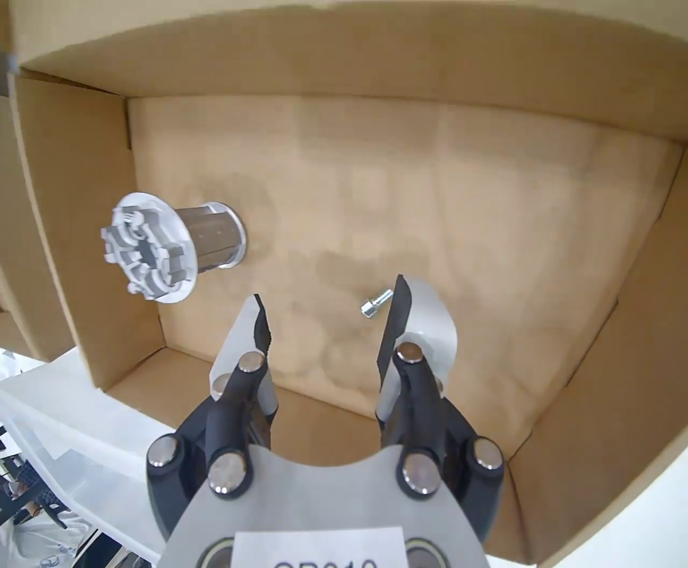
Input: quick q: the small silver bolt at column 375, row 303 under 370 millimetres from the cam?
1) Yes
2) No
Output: 1)
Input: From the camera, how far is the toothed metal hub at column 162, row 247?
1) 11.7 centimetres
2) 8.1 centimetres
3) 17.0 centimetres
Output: 1)
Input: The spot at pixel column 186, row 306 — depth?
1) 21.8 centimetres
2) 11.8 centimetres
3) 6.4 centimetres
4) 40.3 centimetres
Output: 1)
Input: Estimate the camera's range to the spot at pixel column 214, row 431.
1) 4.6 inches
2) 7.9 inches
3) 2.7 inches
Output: 3)
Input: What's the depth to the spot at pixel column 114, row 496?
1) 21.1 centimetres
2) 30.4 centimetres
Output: 2)
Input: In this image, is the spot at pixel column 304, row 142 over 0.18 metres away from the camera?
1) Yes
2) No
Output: 2)
